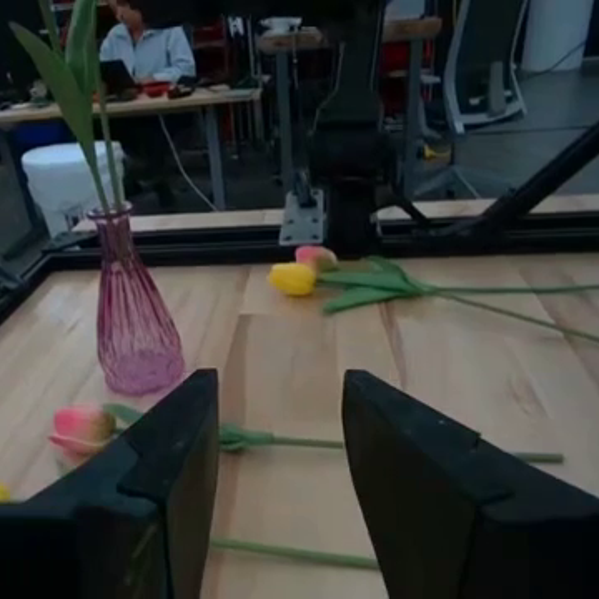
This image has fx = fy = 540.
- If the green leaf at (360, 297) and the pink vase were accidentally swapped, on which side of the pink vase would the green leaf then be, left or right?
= left
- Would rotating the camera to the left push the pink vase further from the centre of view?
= no
